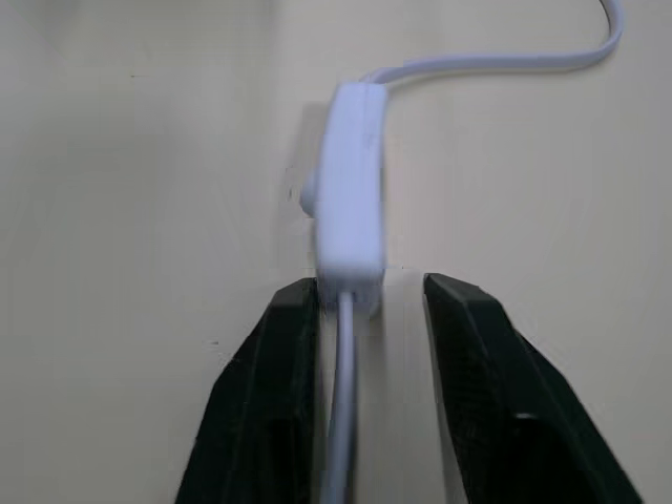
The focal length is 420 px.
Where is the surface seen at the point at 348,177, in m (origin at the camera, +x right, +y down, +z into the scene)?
(0.004, -0.016, 0.093)

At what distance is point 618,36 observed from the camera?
152mm

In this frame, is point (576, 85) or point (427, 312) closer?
point (427, 312)

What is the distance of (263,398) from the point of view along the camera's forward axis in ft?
0.207

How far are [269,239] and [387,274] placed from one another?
0.034m

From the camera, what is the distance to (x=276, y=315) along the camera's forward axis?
7.5cm

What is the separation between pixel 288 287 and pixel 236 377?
0.025m

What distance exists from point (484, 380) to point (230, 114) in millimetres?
108

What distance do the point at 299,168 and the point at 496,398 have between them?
86 mm

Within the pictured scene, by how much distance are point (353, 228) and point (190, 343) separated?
51mm

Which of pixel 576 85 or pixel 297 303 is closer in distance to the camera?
pixel 297 303

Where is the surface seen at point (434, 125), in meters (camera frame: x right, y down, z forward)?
(0.032, -0.039, 0.131)

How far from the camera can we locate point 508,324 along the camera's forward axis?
0.072m

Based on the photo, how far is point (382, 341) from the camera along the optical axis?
103 millimetres

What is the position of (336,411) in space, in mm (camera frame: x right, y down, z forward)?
(1, 30, 78)

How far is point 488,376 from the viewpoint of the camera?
2.53 inches

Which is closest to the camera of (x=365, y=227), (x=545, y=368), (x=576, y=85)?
(x=545, y=368)

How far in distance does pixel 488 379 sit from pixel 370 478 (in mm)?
43

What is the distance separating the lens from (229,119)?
0.131 m

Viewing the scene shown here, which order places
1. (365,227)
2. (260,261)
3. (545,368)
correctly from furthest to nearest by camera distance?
(260,261)
(365,227)
(545,368)

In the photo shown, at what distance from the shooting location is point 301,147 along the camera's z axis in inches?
5.06

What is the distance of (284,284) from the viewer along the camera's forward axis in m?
0.111
